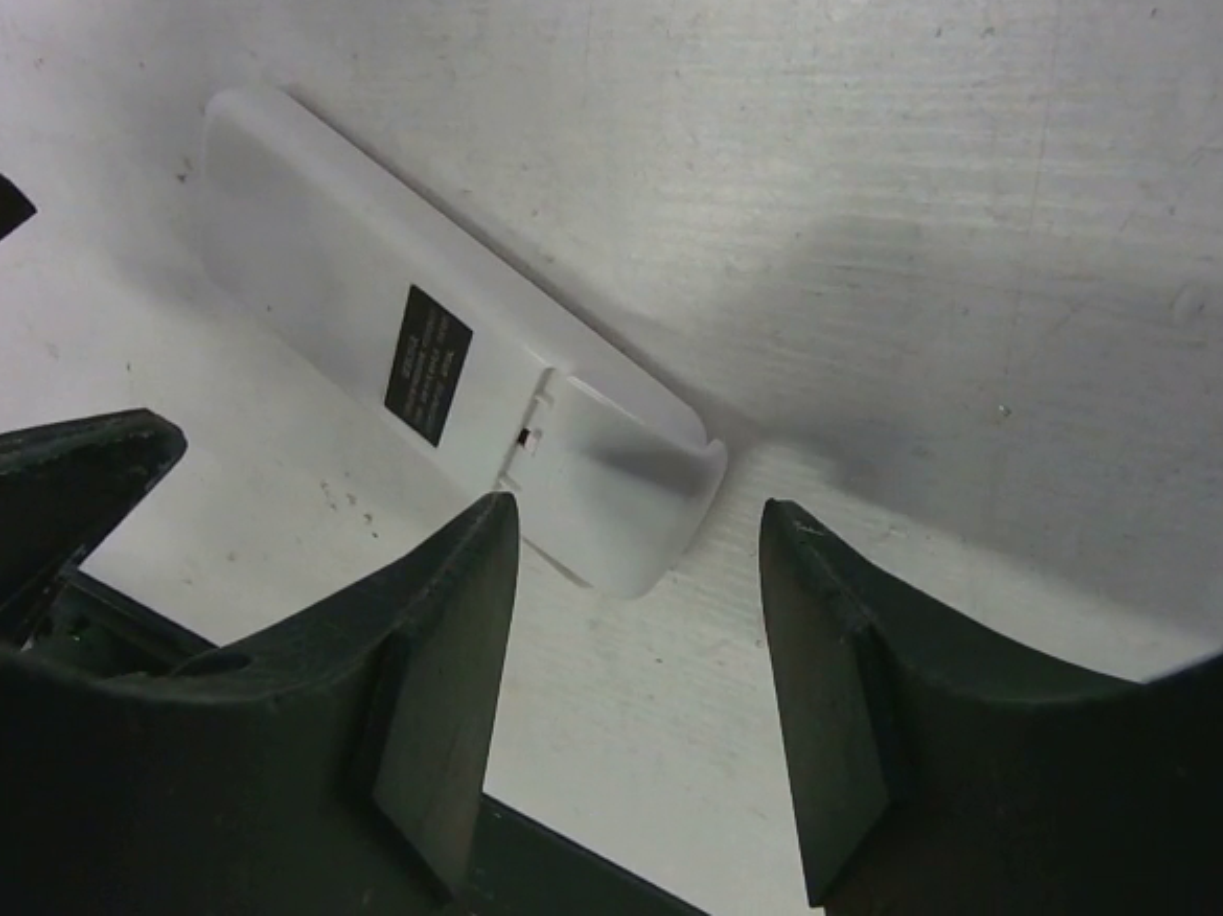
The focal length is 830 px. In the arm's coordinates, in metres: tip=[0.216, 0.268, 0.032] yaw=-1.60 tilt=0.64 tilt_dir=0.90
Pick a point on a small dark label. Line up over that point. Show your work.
Small dark label: pixel (435, 339)
Spot straight below the gripper: (673, 478)
Gap right in the image ≈ -0.055 m
Gap up in the image ≈ 0.018 m
Image right, in the arm's axes = (cos(yaw), sin(yaw)) = (cos(-1.60), sin(-1.60)) = (-0.029, -1.000)
Image up, in the arm's axes = (-sin(yaw), cos(yaw)) = (1.000, -0.029)
Move = gap right * image right + gap up * image up = -0.055 * (-0.029, -1.000) + 0.018 * (1.000, -0.029) = (0.020, 0.054) m
Target = tip + move = (0.216, 0.268) + (0.020, 0.054) = (0.236, 0.322) m
Length of the move = sqrt(0.020^2 + 0.054^2) = 0.058 m
Lined up before moving (within 0.02 m)? 0.058 >= 0.02, so no
